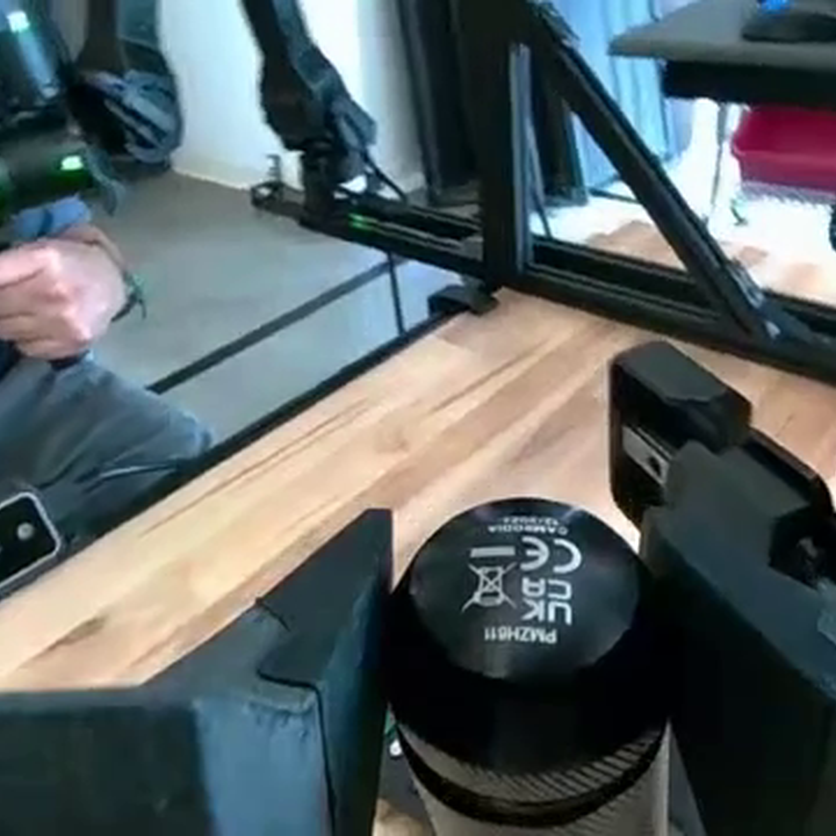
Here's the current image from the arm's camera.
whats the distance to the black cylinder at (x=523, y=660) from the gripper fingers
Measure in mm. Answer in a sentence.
The separation between the fingertips and the black cylinder at (x=523, y=660) measures 33mm.
